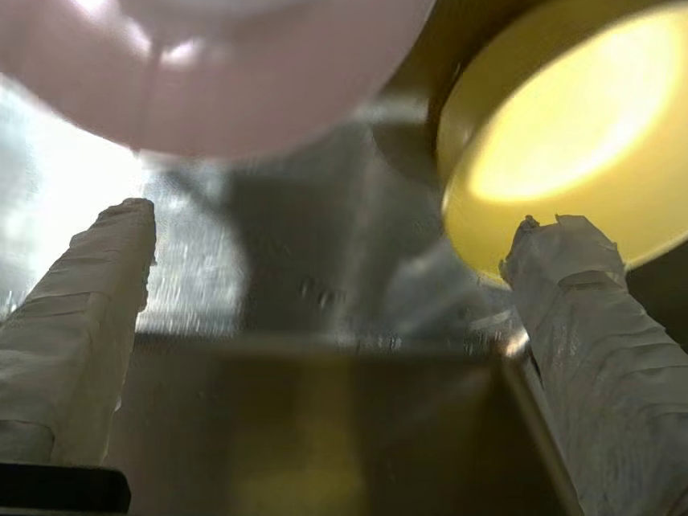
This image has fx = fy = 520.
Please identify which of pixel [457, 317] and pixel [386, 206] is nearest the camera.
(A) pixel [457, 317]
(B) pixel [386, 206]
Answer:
(B) pixel [386, 206]
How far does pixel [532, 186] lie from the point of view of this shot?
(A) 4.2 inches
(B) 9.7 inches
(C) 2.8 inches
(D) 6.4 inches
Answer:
(B) 9.7 inches
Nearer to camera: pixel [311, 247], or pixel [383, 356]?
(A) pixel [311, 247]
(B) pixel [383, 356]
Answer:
(A) pixel [311, 247]
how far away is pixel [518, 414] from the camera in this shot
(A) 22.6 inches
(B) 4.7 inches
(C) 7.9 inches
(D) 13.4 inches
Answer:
(D) 13.4 inches
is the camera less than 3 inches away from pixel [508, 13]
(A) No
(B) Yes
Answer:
(A) No
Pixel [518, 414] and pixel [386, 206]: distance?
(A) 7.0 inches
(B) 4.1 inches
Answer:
(A) 7.0 inches
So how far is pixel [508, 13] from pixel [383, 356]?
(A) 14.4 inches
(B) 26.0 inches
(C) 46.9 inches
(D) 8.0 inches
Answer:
(D) 8.0 inches
